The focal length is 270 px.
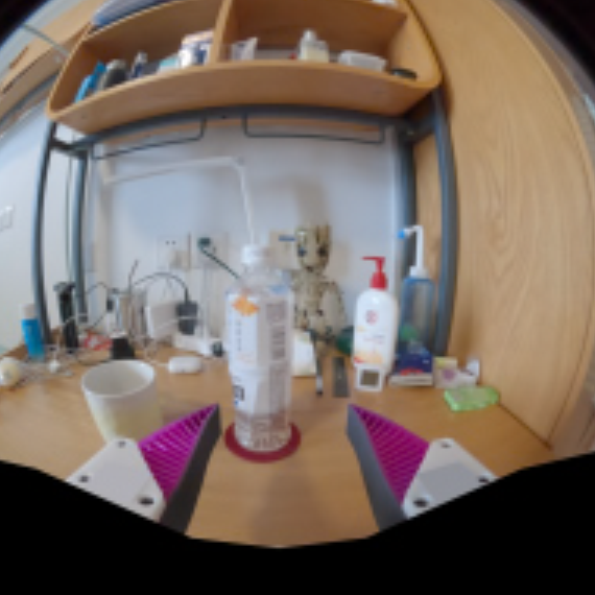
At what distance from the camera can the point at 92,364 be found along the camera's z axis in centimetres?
40.1

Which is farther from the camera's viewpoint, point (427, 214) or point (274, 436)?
point (427, 214)

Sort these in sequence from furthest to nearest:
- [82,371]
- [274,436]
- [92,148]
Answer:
[92,148] → [82,371] → [274,436]

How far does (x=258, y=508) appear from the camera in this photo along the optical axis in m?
0.18

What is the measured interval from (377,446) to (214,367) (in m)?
0.41

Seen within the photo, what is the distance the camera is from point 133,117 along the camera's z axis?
40.1 cm

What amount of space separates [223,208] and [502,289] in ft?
1.91

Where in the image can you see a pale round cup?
(123, 399)

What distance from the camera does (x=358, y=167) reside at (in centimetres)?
60.1

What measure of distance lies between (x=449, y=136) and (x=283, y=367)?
0.51 meters

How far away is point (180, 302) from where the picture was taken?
54.2 centimetres

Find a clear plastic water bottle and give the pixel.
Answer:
(258, 364)

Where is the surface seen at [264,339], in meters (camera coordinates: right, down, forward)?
(-0.027, 0.035, 0.222)

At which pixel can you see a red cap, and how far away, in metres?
(380,280), 0.425 metres

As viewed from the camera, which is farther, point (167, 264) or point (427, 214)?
point (167, 264)

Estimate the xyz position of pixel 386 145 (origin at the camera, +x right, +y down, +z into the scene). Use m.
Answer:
(0.233, -0.386, 0.593)

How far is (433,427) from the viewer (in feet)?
0.95

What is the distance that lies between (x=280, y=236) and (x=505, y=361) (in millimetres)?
492

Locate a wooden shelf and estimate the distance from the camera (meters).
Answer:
(242, 82), 0.355 meters

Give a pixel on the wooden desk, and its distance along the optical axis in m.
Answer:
[280,496], 0.199 m

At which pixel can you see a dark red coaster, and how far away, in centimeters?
(264,455), 25.1 centimeters

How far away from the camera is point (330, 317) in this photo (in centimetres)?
53.3

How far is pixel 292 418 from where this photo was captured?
1.068 ft
